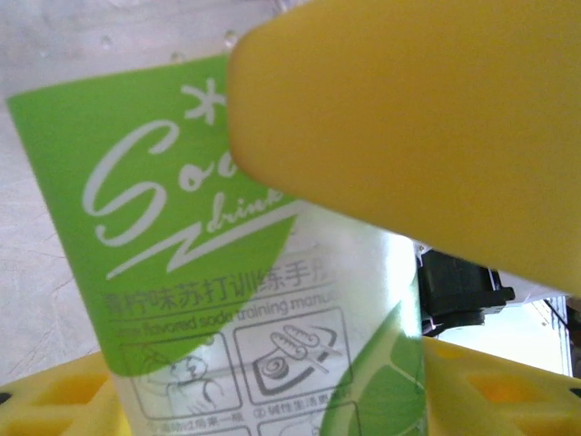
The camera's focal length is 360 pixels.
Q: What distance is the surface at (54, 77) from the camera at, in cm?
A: 4.6
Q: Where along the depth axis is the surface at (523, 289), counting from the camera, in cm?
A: 33.8
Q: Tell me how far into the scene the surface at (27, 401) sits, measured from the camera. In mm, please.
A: 60
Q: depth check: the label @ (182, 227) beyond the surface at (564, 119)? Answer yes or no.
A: Yes.
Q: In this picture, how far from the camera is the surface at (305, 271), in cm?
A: 5.3
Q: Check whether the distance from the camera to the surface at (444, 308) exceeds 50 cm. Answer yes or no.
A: No.
